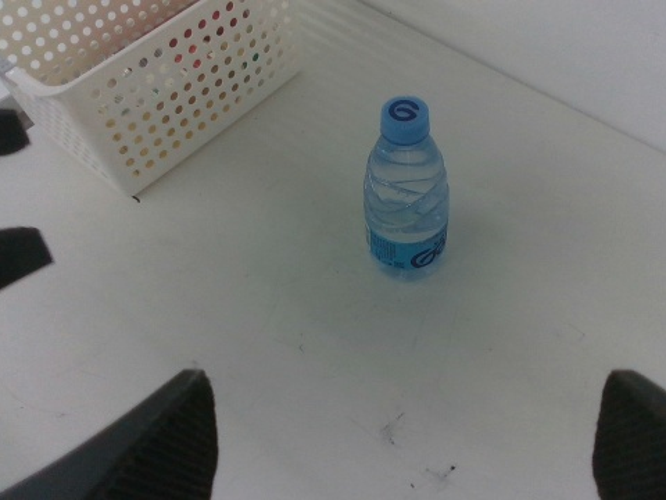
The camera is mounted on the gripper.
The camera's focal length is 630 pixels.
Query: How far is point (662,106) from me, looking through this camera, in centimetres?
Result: 55.4 cm
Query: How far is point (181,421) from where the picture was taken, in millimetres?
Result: 101 mm
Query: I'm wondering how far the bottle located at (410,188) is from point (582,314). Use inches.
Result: 7.3 in
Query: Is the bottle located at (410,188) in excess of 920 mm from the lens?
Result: No
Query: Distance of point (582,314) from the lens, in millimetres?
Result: 500 mm
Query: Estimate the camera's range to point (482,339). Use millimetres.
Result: 494 mm
